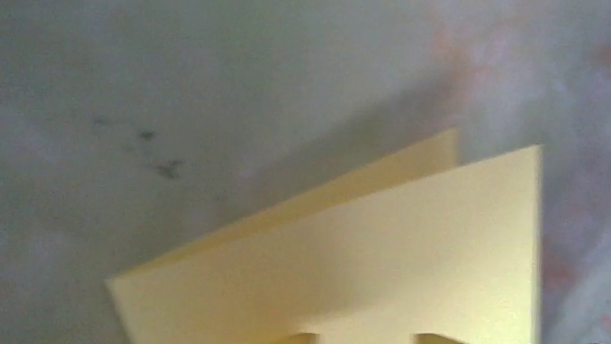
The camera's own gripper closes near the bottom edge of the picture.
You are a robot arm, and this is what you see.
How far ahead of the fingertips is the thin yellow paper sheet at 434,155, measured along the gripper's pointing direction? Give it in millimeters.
Estimated 50 mm.

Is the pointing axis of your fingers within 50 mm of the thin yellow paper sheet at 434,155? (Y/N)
Y

